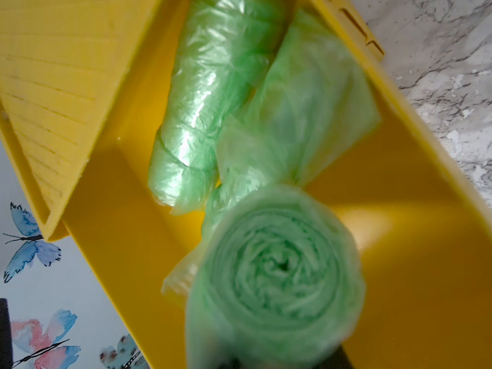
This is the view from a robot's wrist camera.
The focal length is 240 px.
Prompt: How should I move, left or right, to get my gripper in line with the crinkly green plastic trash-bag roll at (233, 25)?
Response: Confirmed: left.

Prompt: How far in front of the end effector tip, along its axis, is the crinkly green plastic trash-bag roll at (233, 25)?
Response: Roughly 3.8 centimetres ahead of the tips.

